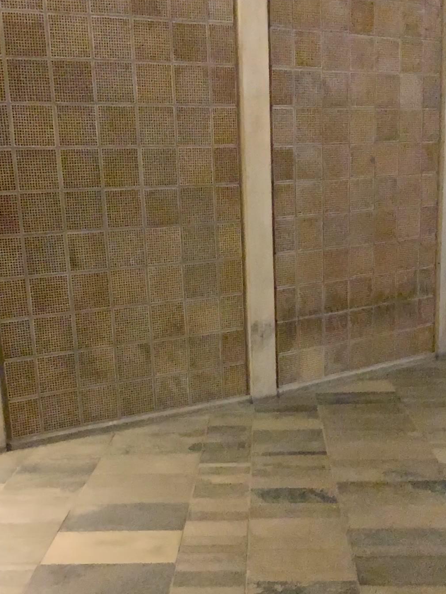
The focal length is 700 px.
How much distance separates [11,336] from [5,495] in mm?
1023

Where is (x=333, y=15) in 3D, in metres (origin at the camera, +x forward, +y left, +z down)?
(5.00, -0.78, -1.98)

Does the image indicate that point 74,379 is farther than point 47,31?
Yes

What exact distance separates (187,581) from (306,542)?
0.59 meters

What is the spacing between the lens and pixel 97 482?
3.85 meters

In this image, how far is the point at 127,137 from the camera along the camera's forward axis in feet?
14.6

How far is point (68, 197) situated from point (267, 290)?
1519 millimetres

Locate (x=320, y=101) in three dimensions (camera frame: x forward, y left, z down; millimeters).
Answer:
(5027, -690, -1391)

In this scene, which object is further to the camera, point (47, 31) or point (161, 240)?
point (161, 240)

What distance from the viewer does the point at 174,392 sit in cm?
488

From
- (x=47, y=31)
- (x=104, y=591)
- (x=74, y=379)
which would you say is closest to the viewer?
(x=104, y=591)

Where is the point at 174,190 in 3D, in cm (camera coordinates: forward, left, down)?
(464, 32, -70)

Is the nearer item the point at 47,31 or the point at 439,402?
the point at 47,31

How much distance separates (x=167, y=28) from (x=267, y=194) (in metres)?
1.25

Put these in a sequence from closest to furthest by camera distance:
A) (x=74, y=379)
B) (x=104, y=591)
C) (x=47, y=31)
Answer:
1. (x=104, y=591)
2. (x=47, y=31)
3. (x=74, y=379)

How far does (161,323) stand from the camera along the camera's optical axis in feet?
15.6

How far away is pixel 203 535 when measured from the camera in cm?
324

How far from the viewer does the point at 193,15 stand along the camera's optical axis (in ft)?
14.8

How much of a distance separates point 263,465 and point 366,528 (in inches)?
35.4

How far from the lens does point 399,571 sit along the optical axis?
2.84 metres

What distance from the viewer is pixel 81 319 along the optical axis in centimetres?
450

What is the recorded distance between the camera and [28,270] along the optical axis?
170 inches

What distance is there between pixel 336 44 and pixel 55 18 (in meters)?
1.99
